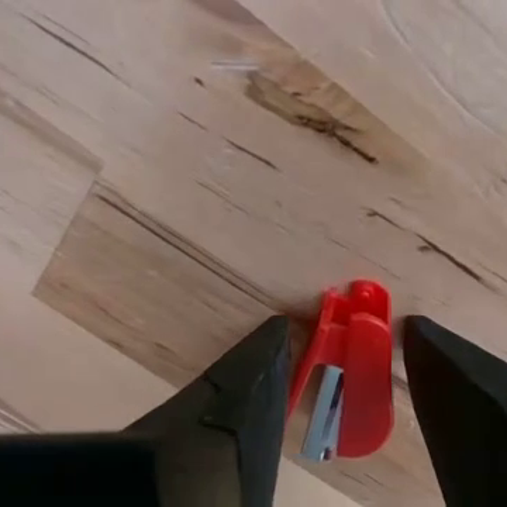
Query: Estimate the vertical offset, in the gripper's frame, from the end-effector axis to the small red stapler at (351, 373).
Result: down by 3 millimeters
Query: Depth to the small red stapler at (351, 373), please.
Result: 98 millimeters
